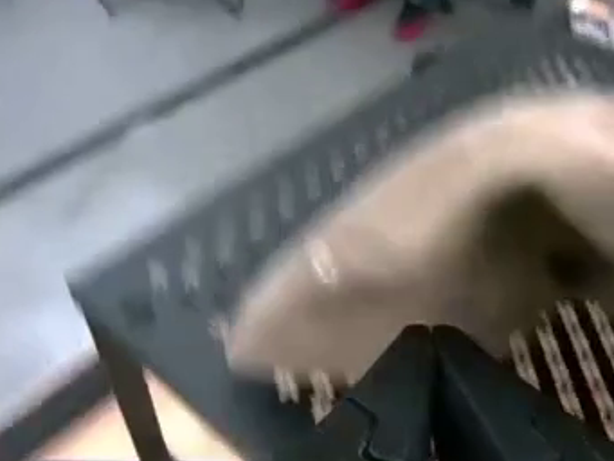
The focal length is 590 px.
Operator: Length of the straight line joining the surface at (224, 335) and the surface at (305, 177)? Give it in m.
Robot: about 0.08 m
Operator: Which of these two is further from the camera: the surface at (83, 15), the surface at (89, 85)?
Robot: the surface at (83, 15)
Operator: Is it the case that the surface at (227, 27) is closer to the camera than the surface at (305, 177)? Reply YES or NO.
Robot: NO
